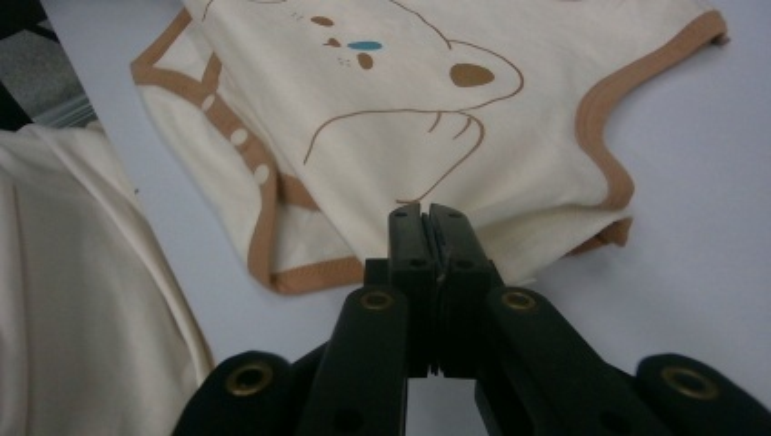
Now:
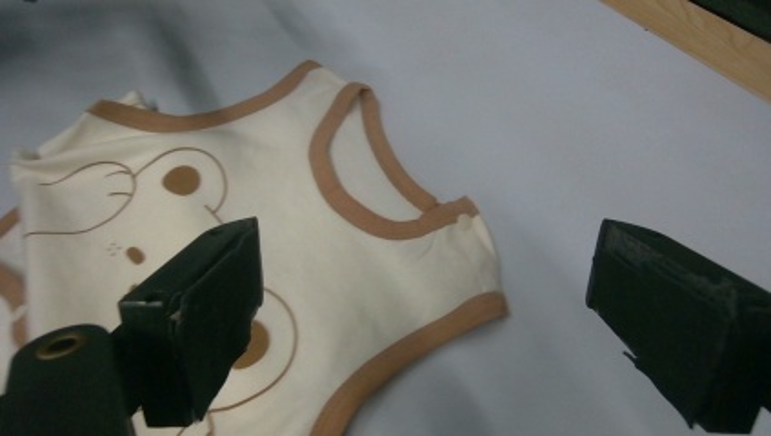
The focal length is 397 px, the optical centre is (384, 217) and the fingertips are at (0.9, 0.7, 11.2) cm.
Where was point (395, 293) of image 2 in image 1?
[601, 36]
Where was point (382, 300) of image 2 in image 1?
[590, 43]
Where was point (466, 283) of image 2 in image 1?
[684, 8]
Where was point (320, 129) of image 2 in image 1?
out of view
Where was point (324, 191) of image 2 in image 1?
out of view
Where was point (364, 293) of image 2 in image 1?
[568, 39]
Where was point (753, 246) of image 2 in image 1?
out of view
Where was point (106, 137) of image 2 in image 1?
out of view
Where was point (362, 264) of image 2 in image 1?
[556, 20]
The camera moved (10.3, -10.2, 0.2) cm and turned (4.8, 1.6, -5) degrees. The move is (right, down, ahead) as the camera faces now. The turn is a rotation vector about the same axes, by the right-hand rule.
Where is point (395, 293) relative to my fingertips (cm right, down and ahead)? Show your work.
Match in image 1: (601, 36)
Lens distortion: small
Without the rotation = (601, 36) rotated by (-4.8, -1.6, 5) degrees = (593, 95)
Shift in x = 593 − 395 = 198 px
Pixels from centre = 593 − 384 = 209 px
Depth = (focal length × move right − pixels from centre × move ahead) ÷ shift = (397 × 10.3 − 209 × 0.2) ÷ 198 = (4089.1 − 41.8) ÷ 198 = 4047.3 ÷ 198 = 20.4 cm
Right of the camera = (x − centre x) × depth ÷ focal length = (395 − 384) × 20.4 ÷ 397 = 0.6 cm
Down from the camera = (y − centre y) × depth ÷ focal length = (293 − 217) × 20.4 ÷ 397 = 3.9 cm
From the fingertips = (right, down, depth) − fingertips = (0.6, 3.9, 20.4) − (0.9, 0.7, 11.2) = (-0.3, 3.2, 9.2) cm
Would closing now pinch that exact spot? no
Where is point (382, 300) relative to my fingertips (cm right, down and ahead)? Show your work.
Match in image 1: (590, 43)
Lens distortion: small
Without the rotation = (590, 43) rotated by (-4.8, -1.6, 5) degrees = (582, 100)
Shift in x = 582 − 382 = 200 px
Pixels from centre = 582 − 384 = 198 px
Depth = (focal length × move right − pixels from centre × move ahead) ÷ shift = (397 × 10.3 − 198 × 0.2) ÷ 200 = (4089.1 − 39.6) ÷ 200 = 4049.5 ÷ 200 = 20.2 cm
Right of the camera = (x − centre x) × depth ÷ focal length = (382 − 384) × 20.2 ÷ 397 = -0.1 cm
Down from the camera = (y − centre y) × depth ÷ focal length = (300 − 217) × 20.2 ÷ 397 = 4.2 cm
From the fingertips = (right, down, depth) − fingertips = (-0.1, 4.2, 20.2) − (0.9, 0.7, 11.2) = (-1.0, 3.5, 9.0) cm
Would closing now pinch that exact spot? no
